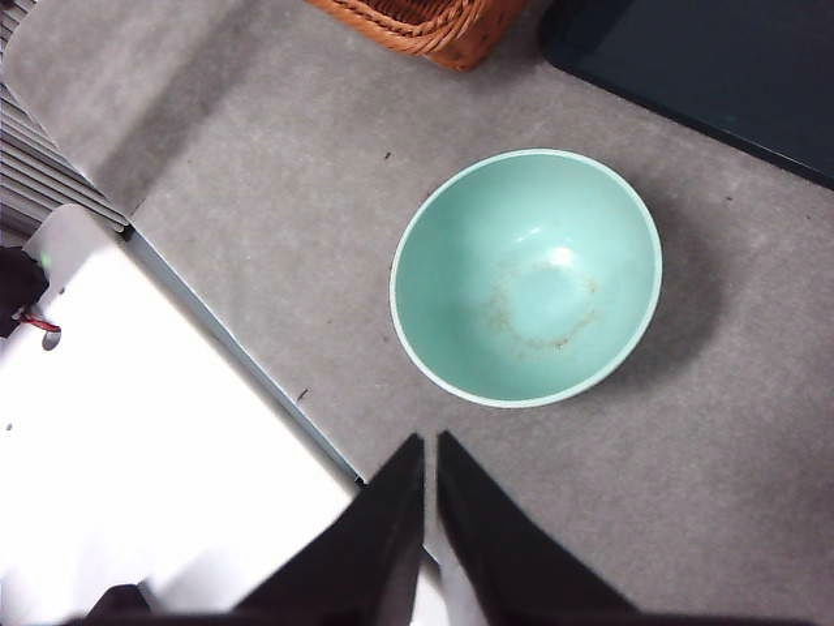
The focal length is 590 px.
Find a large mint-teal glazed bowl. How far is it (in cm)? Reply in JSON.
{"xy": [528, 266], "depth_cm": 31.2}
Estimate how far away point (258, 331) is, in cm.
37.1
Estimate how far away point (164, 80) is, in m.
0.487
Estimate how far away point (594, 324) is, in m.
0.288
